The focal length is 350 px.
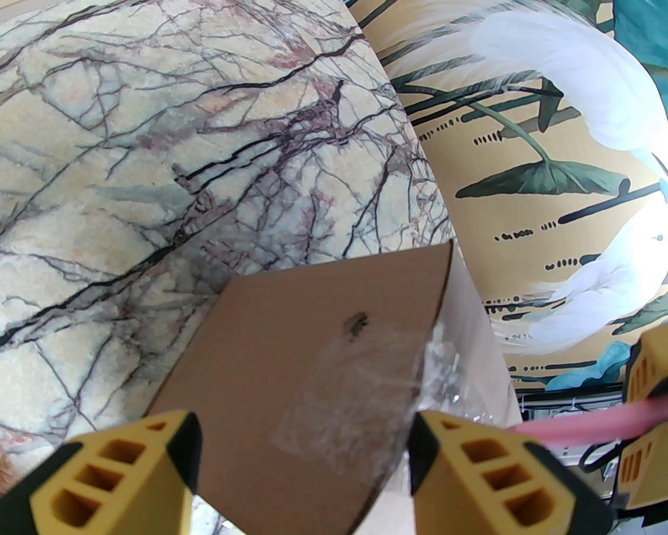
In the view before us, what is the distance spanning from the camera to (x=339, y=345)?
131 mm

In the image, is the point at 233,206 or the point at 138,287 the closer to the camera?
the point at 138,287

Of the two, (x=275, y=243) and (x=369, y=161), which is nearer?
(x=275, y=243)

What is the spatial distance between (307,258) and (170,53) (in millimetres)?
217

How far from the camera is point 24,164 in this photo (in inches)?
5.98

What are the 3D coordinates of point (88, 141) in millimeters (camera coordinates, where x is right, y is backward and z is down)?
(-140, -185, -75)

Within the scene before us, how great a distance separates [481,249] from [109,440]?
69.0 centimetres

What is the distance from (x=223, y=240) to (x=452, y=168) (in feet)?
1.60

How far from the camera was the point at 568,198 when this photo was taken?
0.47 metres

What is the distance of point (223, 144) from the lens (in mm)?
263

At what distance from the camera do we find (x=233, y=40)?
0.28 metres

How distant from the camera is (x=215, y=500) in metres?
0.11

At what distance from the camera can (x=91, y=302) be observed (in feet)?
0.58

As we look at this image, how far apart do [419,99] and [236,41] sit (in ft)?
1.25

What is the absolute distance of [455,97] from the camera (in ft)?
1.66

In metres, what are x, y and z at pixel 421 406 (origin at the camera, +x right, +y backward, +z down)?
(0.036, -0.094, 0.045)

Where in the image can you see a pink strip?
(574,423)

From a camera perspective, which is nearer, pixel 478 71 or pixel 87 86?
pixel 87 86
